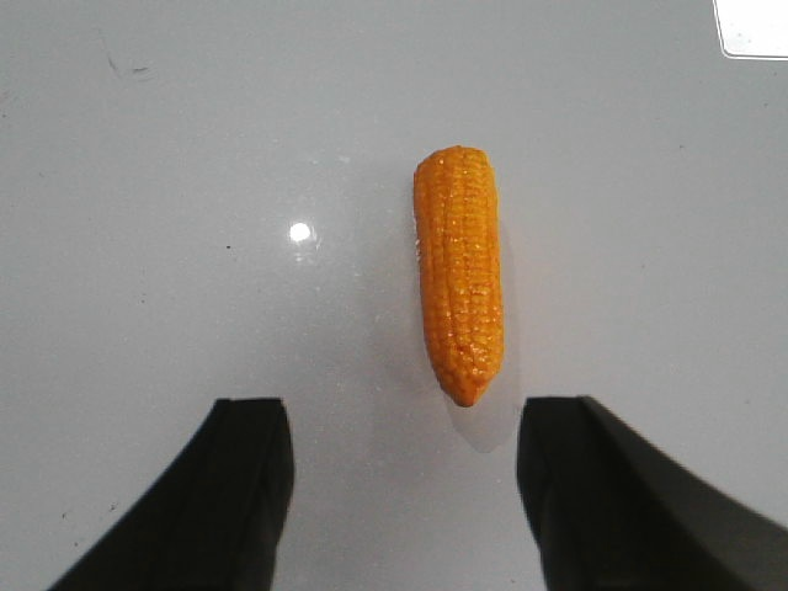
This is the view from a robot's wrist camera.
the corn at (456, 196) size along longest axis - 131 mm
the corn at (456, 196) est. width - 38 mm
